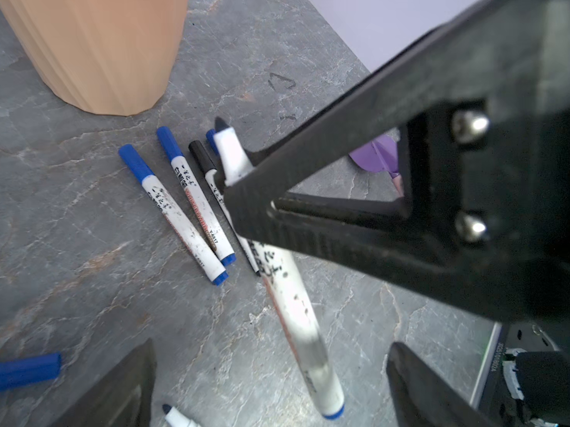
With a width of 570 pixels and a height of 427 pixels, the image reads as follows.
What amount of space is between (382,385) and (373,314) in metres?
0.057

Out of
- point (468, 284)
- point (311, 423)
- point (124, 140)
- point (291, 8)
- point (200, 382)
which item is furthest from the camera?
point (291, 8)

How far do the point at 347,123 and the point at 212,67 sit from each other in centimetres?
31.7

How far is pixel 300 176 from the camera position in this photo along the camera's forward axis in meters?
0.070

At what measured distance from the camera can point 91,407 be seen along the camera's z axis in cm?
6.7

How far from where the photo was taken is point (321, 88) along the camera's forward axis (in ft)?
1.342

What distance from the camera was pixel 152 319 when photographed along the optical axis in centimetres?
17.9

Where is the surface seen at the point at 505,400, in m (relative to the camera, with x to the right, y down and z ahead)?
(0.230, 0.184, 0.292)

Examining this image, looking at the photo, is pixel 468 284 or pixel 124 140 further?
pixel 124 140

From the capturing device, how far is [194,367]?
17.8 cm

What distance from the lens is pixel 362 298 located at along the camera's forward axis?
273 millimetres

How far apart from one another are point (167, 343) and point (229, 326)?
1.82 inches

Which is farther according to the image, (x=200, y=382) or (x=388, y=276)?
(x=200, y=382)

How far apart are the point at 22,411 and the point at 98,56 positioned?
0.682 feet

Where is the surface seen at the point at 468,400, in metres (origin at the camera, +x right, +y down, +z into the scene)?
(0.185, 0.178, 0.280)

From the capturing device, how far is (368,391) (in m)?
0.233

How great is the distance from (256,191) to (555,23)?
0.064m

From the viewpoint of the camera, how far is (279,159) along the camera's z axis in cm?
7.1

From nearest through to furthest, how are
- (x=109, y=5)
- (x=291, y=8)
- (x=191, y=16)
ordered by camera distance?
(x=109, y=5), (x=191, y=16), (x=291, y=8)

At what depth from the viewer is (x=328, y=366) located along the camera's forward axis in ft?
0.327

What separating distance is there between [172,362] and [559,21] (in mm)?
216

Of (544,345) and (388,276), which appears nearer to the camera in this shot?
(388,276)

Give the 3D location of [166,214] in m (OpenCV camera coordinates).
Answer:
(-0.097, 0.001, 0.206)
